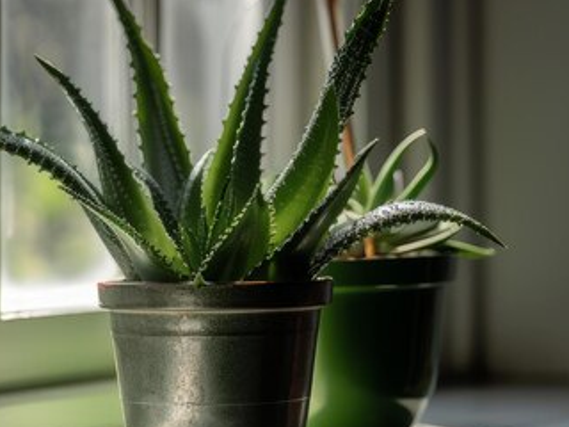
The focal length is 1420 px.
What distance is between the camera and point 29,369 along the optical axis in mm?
1137

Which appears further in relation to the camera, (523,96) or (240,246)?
(523,96)

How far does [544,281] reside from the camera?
151cm

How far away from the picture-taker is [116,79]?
1238 millimetres

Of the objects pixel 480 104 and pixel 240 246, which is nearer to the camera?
pixel 240 246

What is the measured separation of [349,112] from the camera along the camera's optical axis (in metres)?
1.04

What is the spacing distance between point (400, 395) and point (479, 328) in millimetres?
445

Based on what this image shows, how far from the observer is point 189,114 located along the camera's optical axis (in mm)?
1328

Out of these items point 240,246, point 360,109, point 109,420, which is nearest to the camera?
point 240,246

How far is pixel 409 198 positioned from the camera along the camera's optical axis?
114 centimetres

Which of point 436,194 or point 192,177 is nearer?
point 192,177

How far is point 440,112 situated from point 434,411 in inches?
13.4

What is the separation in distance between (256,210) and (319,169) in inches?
3.5

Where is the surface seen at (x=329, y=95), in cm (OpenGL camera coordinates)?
(3, 8, -97)

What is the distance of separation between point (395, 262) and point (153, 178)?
206mm

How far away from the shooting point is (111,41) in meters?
1.24

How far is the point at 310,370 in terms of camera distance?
1005 millimetres

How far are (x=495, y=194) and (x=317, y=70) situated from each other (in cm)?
26

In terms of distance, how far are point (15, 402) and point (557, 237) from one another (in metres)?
0.66

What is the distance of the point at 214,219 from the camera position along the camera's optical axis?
1003 millimetres

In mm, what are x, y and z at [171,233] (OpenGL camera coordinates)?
(-79, -14, -989)

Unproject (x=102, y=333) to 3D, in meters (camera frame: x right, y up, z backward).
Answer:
(-0.15, -0.10, -1.20)

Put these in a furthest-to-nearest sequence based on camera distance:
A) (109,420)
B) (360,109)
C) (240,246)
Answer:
(360,109) → (109,420) → (240,246)
